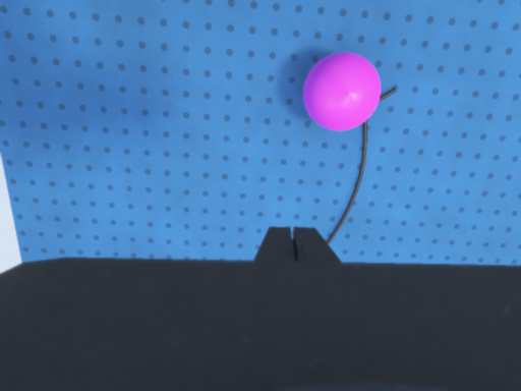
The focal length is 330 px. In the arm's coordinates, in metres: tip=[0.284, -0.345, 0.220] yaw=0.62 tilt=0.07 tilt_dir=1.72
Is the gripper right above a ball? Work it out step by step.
Ball: pixel (342, 91)
Where the gripper would land: (269, 141)
Error right in the image ≈ 0.049 m
Error up in the image ≈ 0.048 m
Image right, in the arm's axes = (cos(yaw), sin(yaw)) = (cos(0.62), sin(0.62)) = (0.814, 0.581)
Image up, in the arm's axes = (-sin(yaw), cos(yaw)) = (-0.581, 0.814)
Move = error right * image right + error up * image up = 0.049 * (0.814, 0.581) + 0.048 * (-0.581, 0.814) = (0.012, 0.068) m
New position = tip + move = (0.284, -0.345) + (0.012, 0.068) = (0.296, -0.277) m
Distance to move = sqrt(0.012^2 + 0.068^2) = 0.069 m
Lined up (within 0.02 m)? 0.069 >= 0.02, so no
